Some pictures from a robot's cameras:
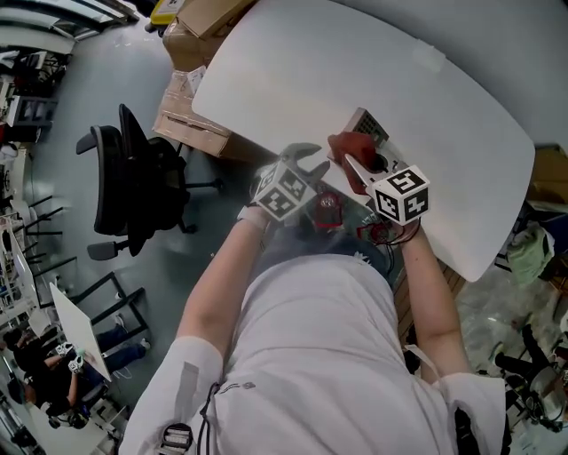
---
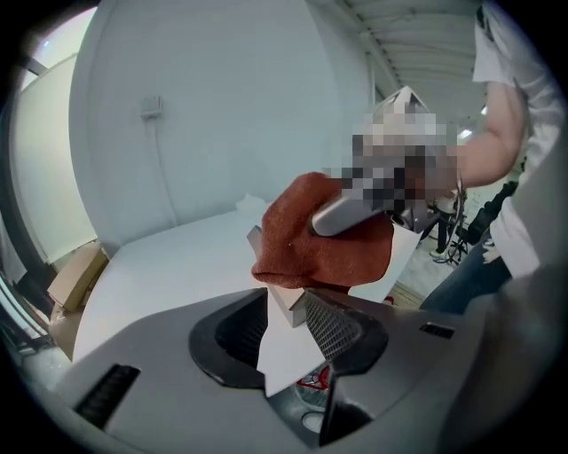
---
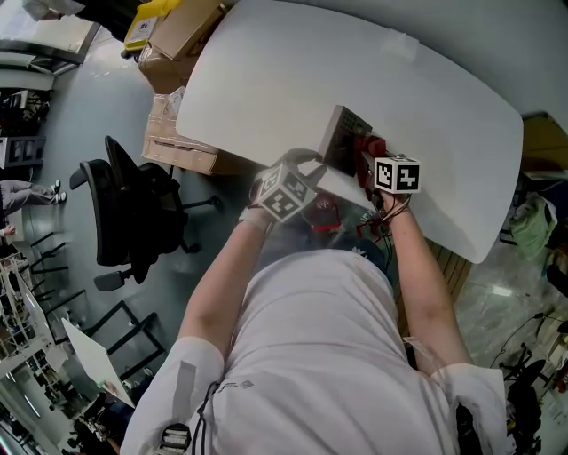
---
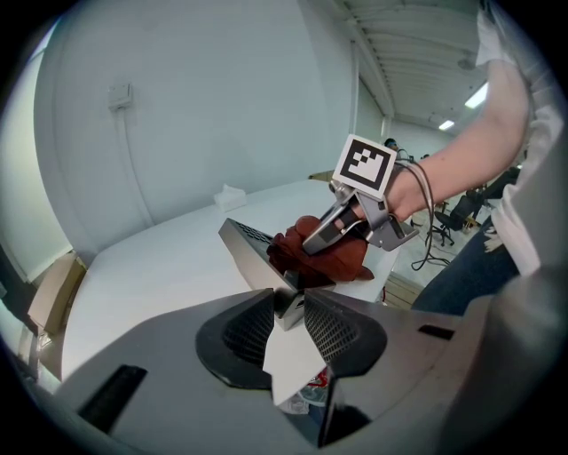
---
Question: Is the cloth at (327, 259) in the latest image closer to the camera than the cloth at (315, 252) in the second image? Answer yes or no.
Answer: no

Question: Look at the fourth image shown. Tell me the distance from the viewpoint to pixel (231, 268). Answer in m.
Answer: 0.261 meters

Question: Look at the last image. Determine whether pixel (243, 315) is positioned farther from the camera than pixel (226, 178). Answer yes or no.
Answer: no

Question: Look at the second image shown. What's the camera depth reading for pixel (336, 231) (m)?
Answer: 0.106 meters

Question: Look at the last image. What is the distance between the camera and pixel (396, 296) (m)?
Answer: 0.895 meters

